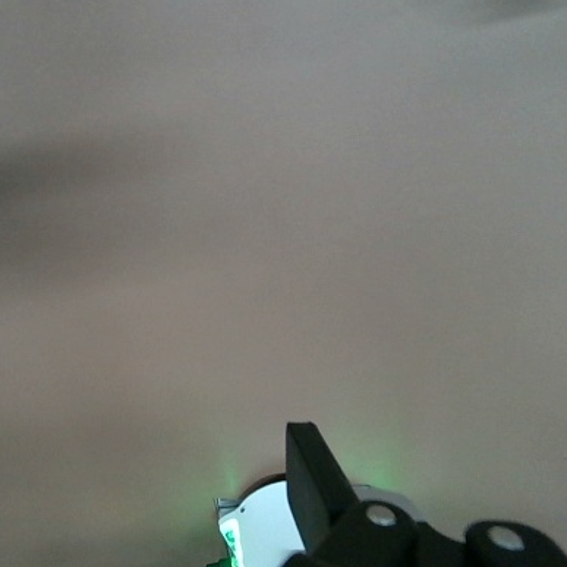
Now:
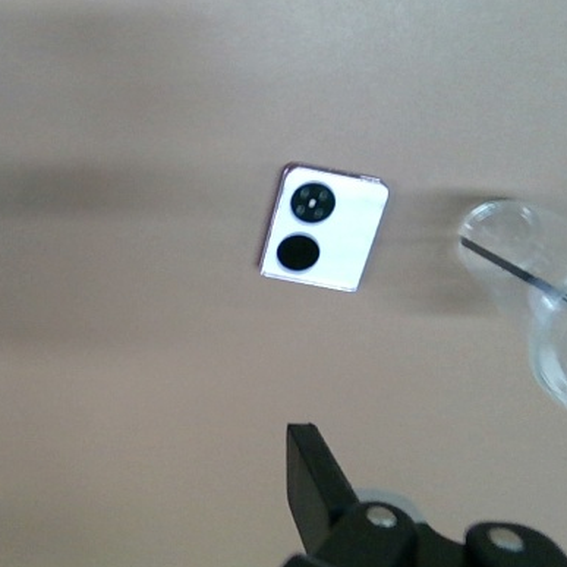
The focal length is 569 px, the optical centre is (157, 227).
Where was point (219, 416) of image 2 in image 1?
[297, 189]
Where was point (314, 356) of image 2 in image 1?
[385, 99]
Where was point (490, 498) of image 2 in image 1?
out of view
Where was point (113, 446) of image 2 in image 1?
[197, 246]
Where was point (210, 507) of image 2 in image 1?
[303, 289]
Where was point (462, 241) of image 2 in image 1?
out of view
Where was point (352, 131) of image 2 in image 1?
out of view
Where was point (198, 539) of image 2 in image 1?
[297, 325]
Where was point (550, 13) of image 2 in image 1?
out of view
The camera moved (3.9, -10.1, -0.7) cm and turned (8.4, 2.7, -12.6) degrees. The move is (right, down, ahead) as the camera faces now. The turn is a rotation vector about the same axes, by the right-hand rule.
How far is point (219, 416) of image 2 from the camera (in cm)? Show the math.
Match in image 1: (297, 189)
Lens distortion: small
With the camera's turn undone = (297, 189) rotated by (-8.4, -2.7, 12.6) degrees = (265, 300)
Disparity in y = 300 − 416 = -116 px
Pixels from centre = 300 − 227 = 73 px
Depth = (focal length × move down − pixels from centre × move ahead) / disparity = (569 × (-10.1) − 73 × (-0.7)) / (-116) = (-5746.9 − (-51.1)) / (-116) = -5695.8 / (-116) = 49.1 cm
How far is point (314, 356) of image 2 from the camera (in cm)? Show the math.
Match in image 1: (385, 99)
Lens distortion: small
With the camera's turn undone = (385, 99) rotated by (-8.4, -2.7, 12.6) degrees = (364, 233)
Disparity in y = 233 − 356 = -123 px
Pixels from centre = 233 − 227 = 6 px
Depth = (focal length × move down − pixels from centre × move ahead) / disparity = (569 × (-10.1) − 6 × (-0.7)) / (-123) = (-5746.9 − (-4.2)) / (-123) = -5742.7 / (-123) = 46.7 cm
